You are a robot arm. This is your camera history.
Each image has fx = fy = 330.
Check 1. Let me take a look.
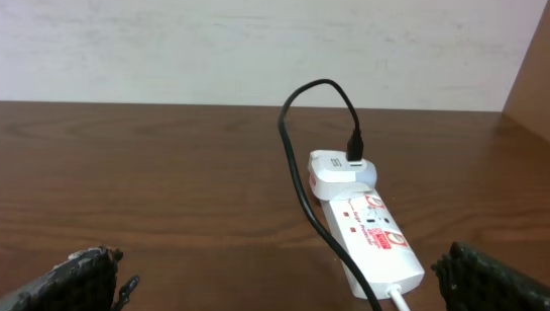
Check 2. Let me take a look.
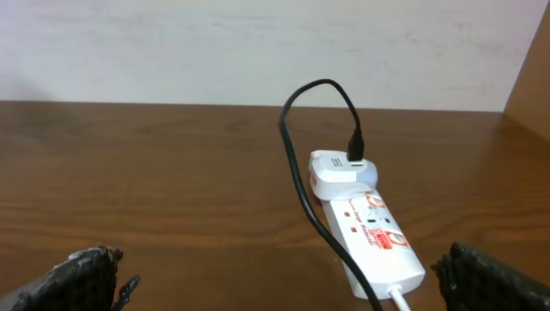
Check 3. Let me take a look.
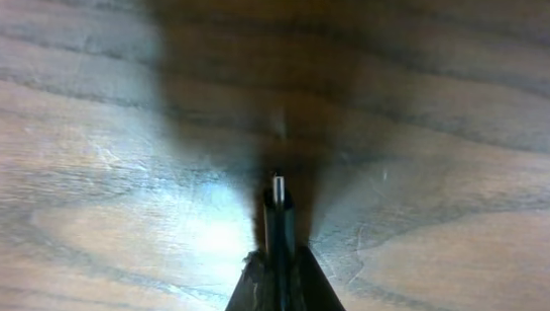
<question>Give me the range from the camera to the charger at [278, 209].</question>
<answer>around 8.2 cm</answer>
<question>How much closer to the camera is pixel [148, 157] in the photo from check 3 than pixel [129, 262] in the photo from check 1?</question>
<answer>21.6 cm</answer>
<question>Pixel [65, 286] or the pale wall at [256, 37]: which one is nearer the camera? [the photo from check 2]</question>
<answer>pixel [65, 286]</answer>
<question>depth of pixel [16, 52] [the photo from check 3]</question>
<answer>around 6.3 cm</answer>
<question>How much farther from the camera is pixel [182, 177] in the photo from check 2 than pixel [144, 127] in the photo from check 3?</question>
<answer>33.6 cm</answer>
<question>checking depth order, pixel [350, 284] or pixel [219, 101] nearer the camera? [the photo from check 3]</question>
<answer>pixel [219, 101]</answer>
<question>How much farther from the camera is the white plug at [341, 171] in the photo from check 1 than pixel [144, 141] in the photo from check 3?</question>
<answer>26.8 cm</answer>
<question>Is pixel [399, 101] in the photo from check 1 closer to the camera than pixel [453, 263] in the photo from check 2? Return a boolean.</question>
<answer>false</answer>
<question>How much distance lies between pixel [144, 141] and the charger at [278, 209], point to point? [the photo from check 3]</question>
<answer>around 3.6 cm</answer>
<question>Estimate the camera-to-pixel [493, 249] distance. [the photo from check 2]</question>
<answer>around 33.3 cm</answer>
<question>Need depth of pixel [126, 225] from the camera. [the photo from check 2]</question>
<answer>around 33.4 cm</answer>
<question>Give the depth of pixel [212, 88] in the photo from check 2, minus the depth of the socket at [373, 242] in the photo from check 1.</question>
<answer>30.1 cm</answer>
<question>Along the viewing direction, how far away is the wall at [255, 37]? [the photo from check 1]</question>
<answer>around 55.9 cm</answer>
